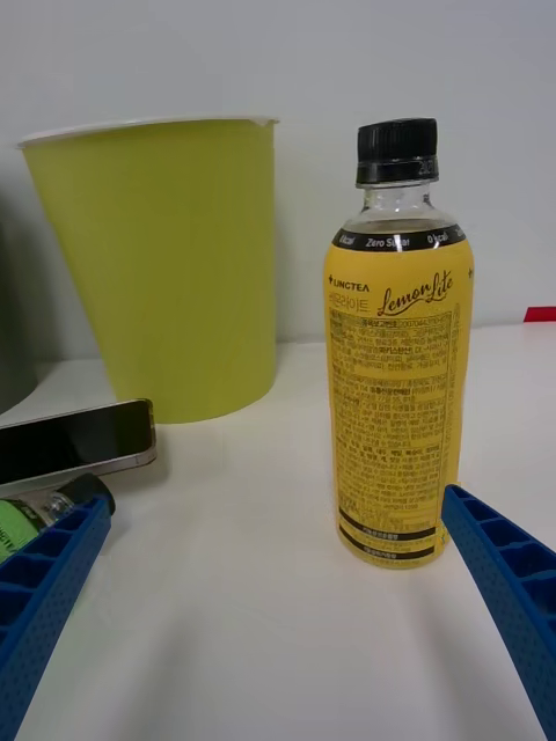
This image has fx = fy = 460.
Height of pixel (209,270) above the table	12.8cm
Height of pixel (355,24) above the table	30.7cm
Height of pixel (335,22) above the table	31.0cm
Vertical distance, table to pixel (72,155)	21.4cm
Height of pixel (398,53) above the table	28.1cm
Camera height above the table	19.7cm
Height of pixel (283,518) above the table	0.0cm
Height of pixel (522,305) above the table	2.1cm
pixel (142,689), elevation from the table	0.0cm
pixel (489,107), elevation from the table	22.8cm
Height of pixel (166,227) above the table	16.4cm
